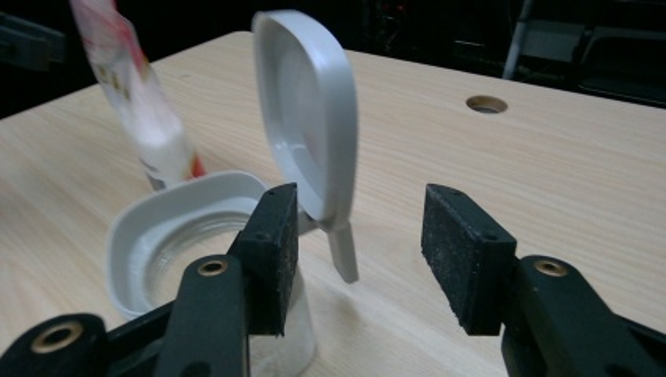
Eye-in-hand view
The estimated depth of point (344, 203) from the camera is 5.4in.
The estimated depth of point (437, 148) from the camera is 14.1in.
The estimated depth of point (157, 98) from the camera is 8.7in.
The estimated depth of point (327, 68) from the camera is 4.2in.
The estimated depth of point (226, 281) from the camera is 2.5in.
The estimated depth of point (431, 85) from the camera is 18.6in.
